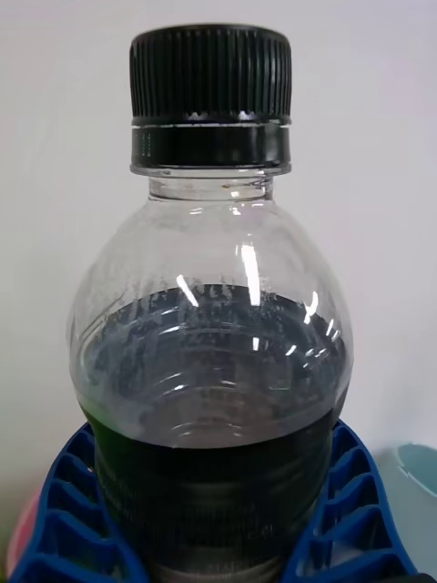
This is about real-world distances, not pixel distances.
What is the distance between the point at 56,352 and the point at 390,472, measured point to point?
462 mm
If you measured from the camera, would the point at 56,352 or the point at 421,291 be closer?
the point at 56,352
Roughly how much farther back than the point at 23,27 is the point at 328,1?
76 mm
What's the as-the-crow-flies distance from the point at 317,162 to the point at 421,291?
236 mm
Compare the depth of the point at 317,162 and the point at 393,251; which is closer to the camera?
the point at 317,162
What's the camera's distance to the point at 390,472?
484 mm
